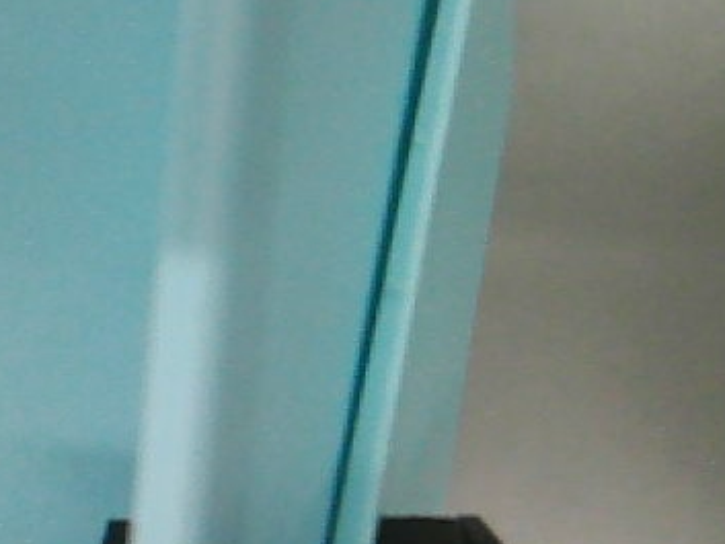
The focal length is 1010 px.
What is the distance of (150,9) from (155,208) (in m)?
0.03

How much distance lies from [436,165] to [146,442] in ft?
0.19

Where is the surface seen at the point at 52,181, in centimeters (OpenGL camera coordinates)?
(-5.5, 1.6, -17.6)

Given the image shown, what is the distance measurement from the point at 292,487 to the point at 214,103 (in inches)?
1.42

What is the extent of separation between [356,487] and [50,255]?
3.71 inches

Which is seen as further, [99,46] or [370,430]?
[99,46]

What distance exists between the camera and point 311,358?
88 mm

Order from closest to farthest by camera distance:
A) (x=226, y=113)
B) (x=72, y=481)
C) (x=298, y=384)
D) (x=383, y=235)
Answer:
1. (x=226, y=113)
2. (x=298, y=384)
3. (x=383, y=235)
4. (x=72, y=481)

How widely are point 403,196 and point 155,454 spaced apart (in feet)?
0.18

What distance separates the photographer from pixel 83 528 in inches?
6.55

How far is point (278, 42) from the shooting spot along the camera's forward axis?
0.07m

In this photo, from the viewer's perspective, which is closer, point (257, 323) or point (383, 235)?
point (257, 323)

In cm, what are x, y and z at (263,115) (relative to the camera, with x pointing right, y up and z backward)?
(-0.7, 1.0, -6.8)

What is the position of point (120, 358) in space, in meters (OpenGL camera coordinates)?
(-0.041, -0.015, -0.168)

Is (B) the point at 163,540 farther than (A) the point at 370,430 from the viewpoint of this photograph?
No

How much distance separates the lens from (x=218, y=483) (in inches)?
2.61

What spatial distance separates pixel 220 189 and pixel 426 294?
5.8cm

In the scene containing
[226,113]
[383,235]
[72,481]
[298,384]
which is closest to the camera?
[226,113]

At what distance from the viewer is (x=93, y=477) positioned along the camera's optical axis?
0.547 feet

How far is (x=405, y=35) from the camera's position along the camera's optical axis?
0.339ft

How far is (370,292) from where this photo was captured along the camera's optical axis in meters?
0.11

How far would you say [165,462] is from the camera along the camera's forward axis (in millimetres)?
64

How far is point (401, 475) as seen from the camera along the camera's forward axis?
0.12 metres
